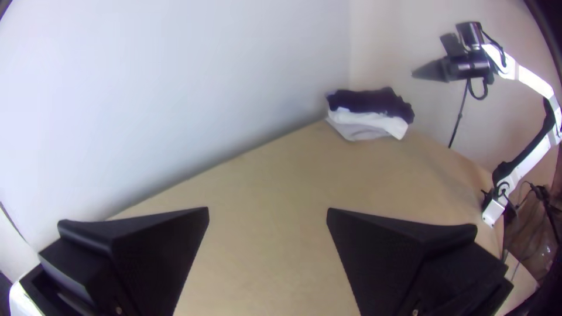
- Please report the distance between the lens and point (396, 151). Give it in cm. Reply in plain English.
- Close to 53.9 centimeters.
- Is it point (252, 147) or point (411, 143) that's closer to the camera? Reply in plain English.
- Closer: point (411, 143)
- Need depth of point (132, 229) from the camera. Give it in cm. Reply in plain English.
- About 5.2 centimeters from the camera.
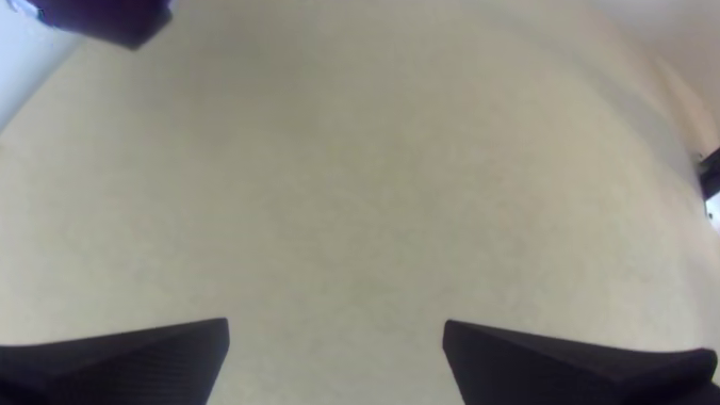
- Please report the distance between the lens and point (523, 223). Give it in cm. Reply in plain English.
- Close to 22.7 centimeters.
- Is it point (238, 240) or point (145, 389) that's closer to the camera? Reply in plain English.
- Closer: point (145, 389)
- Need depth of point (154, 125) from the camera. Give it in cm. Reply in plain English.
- About 22.1 centimeters from the camera.
